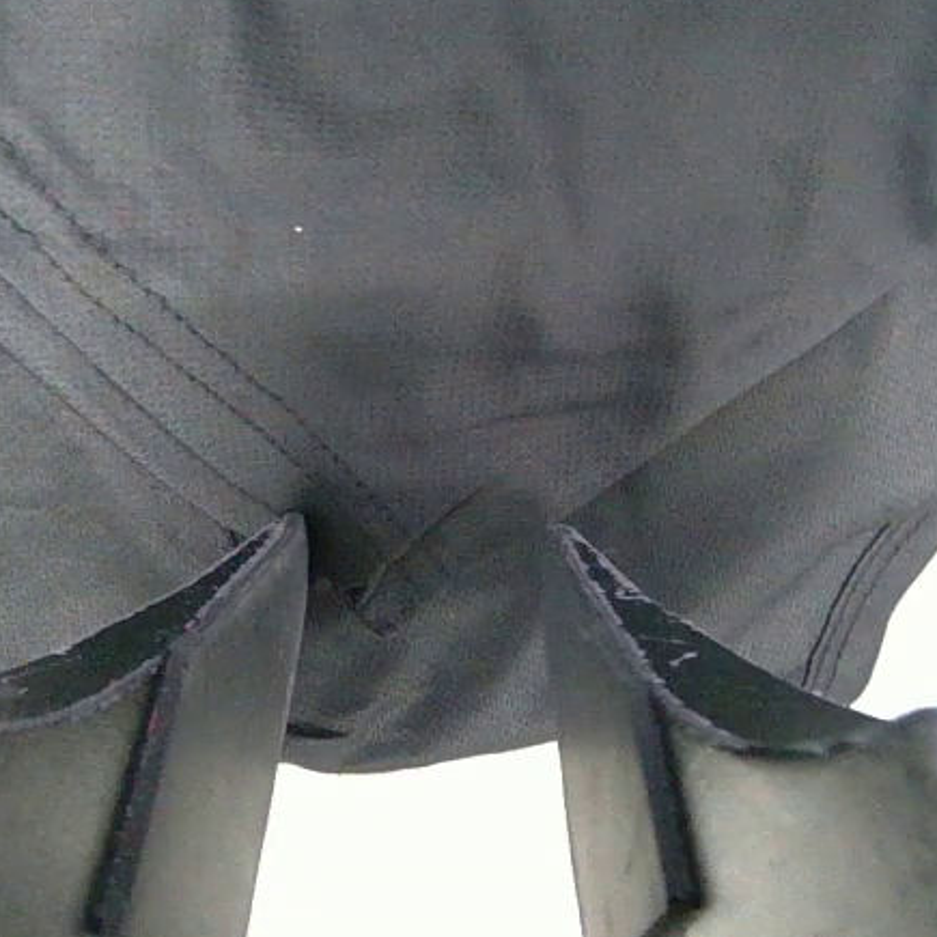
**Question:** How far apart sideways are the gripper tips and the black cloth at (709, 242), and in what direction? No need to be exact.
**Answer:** About 0.05 m right.

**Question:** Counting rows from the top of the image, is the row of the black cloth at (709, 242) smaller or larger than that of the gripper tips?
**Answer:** The row number is smaller for the black cloth at (709, 242).

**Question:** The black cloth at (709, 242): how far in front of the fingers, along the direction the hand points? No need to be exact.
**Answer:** 0.04 m ahead.

